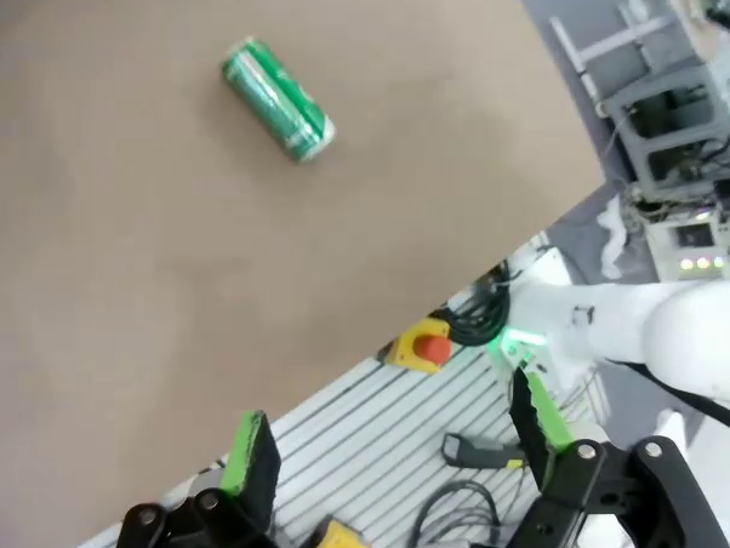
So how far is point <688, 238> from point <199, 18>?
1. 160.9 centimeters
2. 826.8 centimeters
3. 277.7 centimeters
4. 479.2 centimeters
3
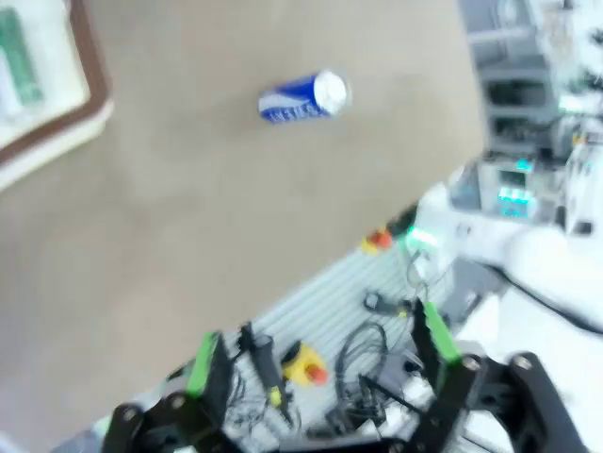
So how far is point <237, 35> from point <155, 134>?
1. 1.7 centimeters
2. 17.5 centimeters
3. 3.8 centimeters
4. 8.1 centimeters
2
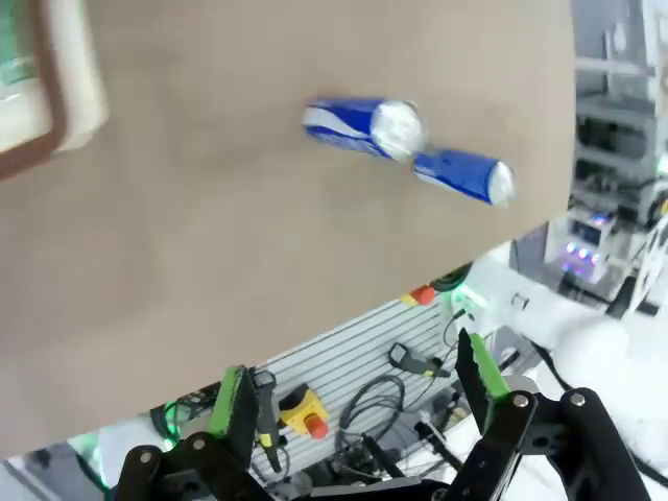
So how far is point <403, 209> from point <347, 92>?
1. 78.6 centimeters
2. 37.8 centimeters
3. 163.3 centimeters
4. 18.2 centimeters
4
